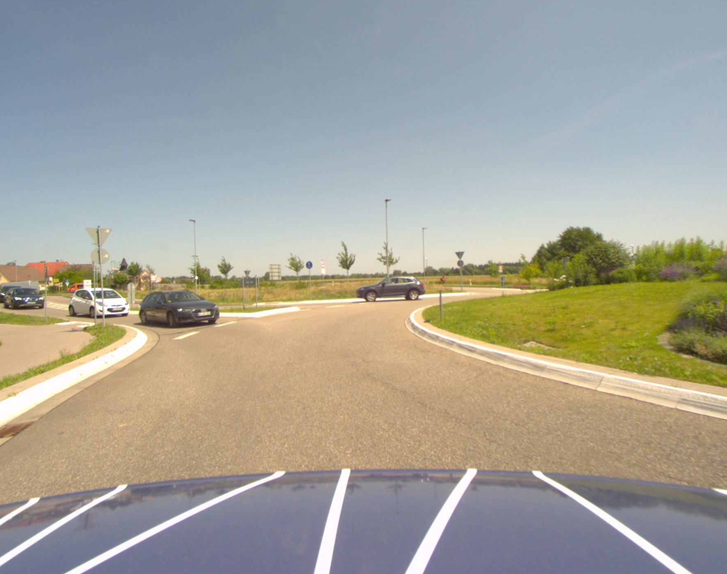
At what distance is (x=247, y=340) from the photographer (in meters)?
10.7

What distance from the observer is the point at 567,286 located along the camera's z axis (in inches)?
620

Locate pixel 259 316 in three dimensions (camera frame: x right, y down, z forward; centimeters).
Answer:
(-497, 137, 1738)

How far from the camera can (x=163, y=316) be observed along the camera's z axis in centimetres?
1401

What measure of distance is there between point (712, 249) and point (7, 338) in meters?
27.7

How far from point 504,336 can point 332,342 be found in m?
4.29

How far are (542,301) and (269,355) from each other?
31.3 feet

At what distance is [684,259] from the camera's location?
46.6 ft

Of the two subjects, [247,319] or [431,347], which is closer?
[431,347]

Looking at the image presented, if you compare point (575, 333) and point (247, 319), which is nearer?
point (575, 333)

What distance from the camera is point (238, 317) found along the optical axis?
1736cm

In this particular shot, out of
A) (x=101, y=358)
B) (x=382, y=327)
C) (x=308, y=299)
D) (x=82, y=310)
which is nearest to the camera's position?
(x=101, y=358)

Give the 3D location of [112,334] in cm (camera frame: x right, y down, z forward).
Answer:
(-848, 158, 1213)

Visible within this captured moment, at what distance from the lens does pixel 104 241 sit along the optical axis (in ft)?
44.3

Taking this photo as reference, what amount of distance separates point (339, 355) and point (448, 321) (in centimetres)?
447

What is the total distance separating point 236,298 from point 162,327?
22.0 m

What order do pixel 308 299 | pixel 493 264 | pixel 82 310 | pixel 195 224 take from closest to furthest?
1. pixel 82 310
2. pixel 308 299
3. pixel 195 224
4. pixel 493 264

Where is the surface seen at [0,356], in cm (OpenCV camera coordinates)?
(-1005, 192, 983)

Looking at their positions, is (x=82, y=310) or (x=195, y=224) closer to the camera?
(x=82, y=310)

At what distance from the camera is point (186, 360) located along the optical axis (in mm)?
8264

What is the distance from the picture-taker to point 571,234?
75.0 meters

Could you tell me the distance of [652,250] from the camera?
1506cm

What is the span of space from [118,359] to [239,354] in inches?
105
